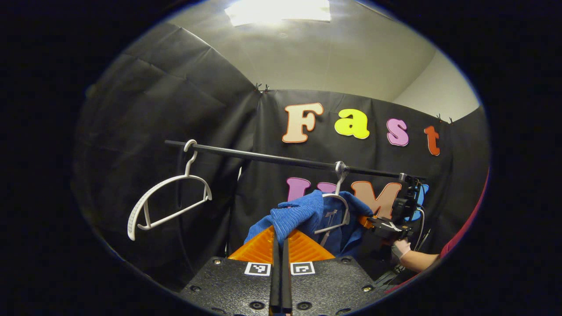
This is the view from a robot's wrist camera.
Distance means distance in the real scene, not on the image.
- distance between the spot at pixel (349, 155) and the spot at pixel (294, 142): 35.2 cm
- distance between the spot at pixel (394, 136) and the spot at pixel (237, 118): 105.2 cm
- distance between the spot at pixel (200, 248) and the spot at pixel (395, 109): 170.9 cm
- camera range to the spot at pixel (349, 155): 75.7 cm
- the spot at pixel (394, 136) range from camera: 69.5 cm
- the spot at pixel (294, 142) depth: 88.2 cm
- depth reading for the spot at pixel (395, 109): 72.3 cm
